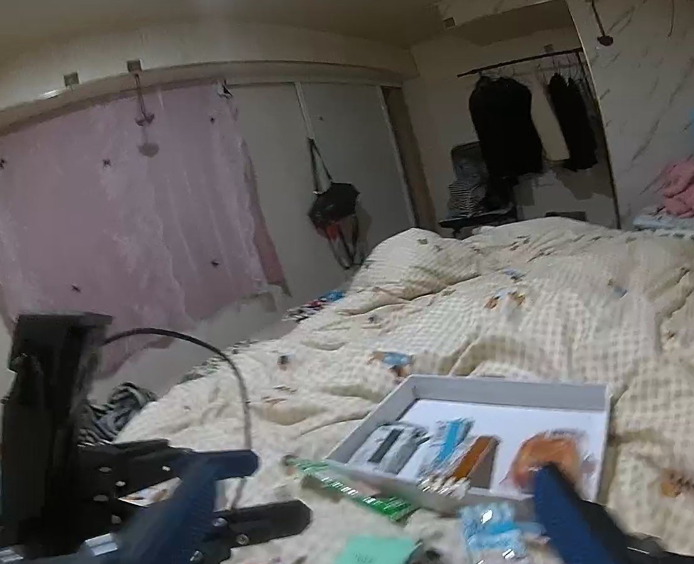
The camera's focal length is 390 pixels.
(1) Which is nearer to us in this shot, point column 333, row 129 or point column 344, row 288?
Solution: point column 344, row 288
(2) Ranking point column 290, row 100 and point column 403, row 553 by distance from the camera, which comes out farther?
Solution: point column 290, row 100
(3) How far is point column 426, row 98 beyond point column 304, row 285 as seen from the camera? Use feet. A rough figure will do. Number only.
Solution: 2
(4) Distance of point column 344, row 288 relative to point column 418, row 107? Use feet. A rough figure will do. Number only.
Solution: 6
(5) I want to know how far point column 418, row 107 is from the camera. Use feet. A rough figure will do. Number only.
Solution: 9
